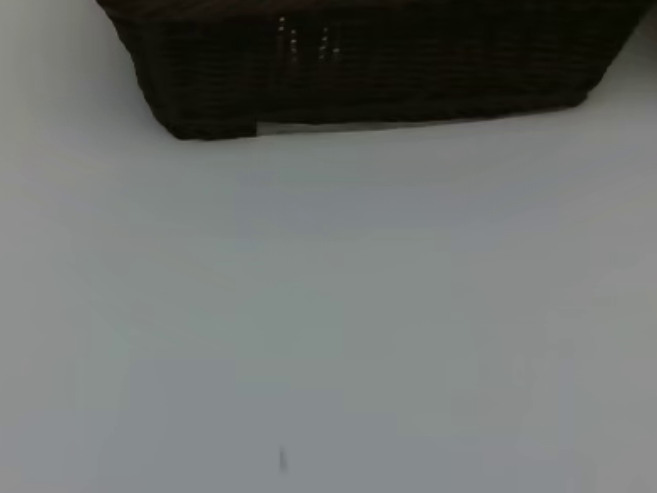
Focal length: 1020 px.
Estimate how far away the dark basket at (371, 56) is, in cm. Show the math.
Real size ~ 25.5 cm
Opposite edges: (118, 35), (631, 35)
Apparent size = 631 - 118 = 513 px
Depth = focal length * real size / apparent size = 1020 * 25.5 / 513 = 50.7 cm
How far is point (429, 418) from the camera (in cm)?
44.5
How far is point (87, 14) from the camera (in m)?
0.61
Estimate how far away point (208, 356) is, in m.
0.47
